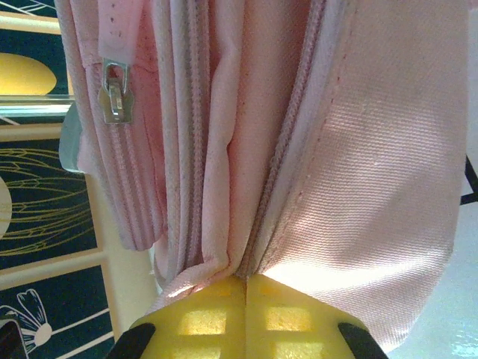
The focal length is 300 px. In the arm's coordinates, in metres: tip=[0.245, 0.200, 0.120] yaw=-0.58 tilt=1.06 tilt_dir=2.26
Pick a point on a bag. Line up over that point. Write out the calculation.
Bag: at (289, 149)
Going straight down, the gripper lands at: (310, 269)
Gap right in the image ≈ 0.002 m
Gap up in the image ≈ 0.043 m
Image right, in the arm's axes = (cos(yaw), sin(yaw)) = (cos(-0.58), sin(-0.58)) = (0.836, -0.548)
Image up, in the arm's axes = (-sin(yaw), cos(yaw)) = (0.548, 0.836)
Move = gap right × image right + gap up × image up = 0.002 × (0.836, -0.548) + 0.043 × (0.548, 0.836) = (0.025, 0.035) m
Goal = tip + move = (0.245, 0.200) + (0.025, 0.035) = (0.270, 0.235) m
Length of the move = √(0.025² + 0.035²) = 0.043 m
Lined up before the move (within 0.02 m)? 0.043 ≥ 0.02, so no
